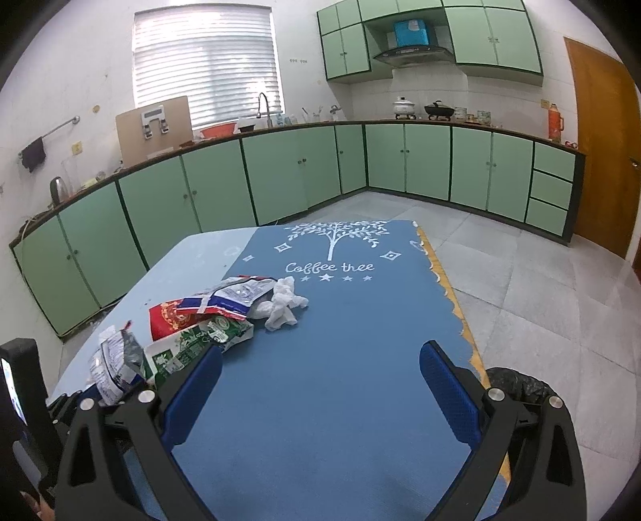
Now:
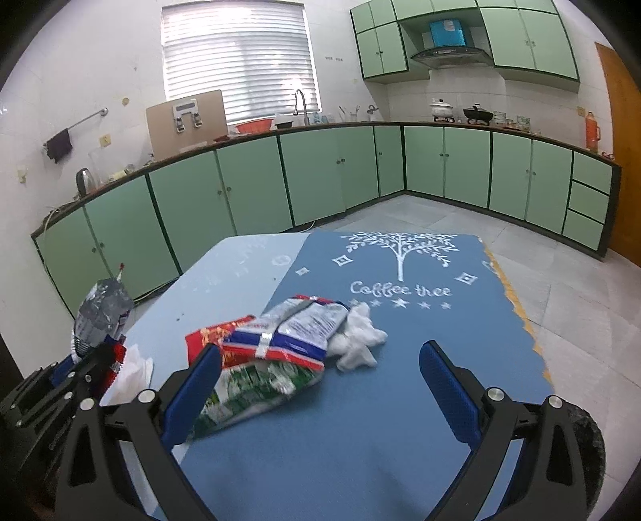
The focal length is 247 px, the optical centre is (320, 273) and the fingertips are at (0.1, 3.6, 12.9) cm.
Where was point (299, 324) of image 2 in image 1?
[231, 290]
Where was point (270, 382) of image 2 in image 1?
[209, 333]
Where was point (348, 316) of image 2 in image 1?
[274, 286]
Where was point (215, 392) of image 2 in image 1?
[169, 350]
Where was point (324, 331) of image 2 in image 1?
[251, 295]
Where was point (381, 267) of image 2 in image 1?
[315, 250]
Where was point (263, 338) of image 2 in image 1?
[203, 301]
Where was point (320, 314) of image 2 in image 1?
[252, 285]
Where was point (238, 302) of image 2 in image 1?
[193, 286]
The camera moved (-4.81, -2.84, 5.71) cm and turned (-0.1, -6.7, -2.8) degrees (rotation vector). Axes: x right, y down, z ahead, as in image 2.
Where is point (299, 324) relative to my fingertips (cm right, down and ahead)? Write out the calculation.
In image 1: (231, 290)
Lens distortion: small
Corrected for the turn = (231, 290) rotated by (0.1, 6.7, 2.8) degrees = (262, 285)
Disparity in y = 285 - 324 = -39 px
Pixels from centre = 285 - 273 = 12 px
Depth = (focal length · move down - pixels from centre · move ahead) / disparity = (247 · (-2.84) - 12 · 5.71) / (-39) = (-701.48 - 68.52) / (-39) = -770 / (-39) = 19.7 cm
Right of the camera = (x - centre x) · depth / focal length = (299 - 320) · 19.7 / 247 = -1.7 cm
Down from the camera = (y - centre y) · depth / focal length = (324 - 273) · 19.7 / 247 = 4.1 cm
From the fingertips = (right, down, depth) - fingertips = (-1.7, 4.1, 19.7) - (0.1, 3.6, 12.9) = (-1.8, 0.5, 6.8) cm
Would closing now pinch that exact spot? no
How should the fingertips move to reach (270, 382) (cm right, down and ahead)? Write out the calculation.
In image 1: (209, 333)
Lens distortion: small
Corrected for the turn = (209, 333) rotated by (0.1, 6.7, 2.8) degrees = (240, 325)
Disparity in y = 325 - 382 = -57 px
Pixels from centre = 325 - 273 = 52 px
Depth = (focal length · move down - pixels from centre · move ahead) / disparity = (247 · (-2.84) - 52 · 5.71) / (-57) = (-701.48 - 296.92) / (-57) = -998.4 / (-57) = 17.5 cm
Right of the camera ≈ -3.8 cm
Down from the camera ≈ 8.4 cm
From the fingertips = (right, down, depth) - fingertips = (-3.8, 8.4, 17.5) - (0.1, 3.6, 12.9) = (-3.9, 4.8, 4.6) cm
Would closing now pinch that exact spot? no
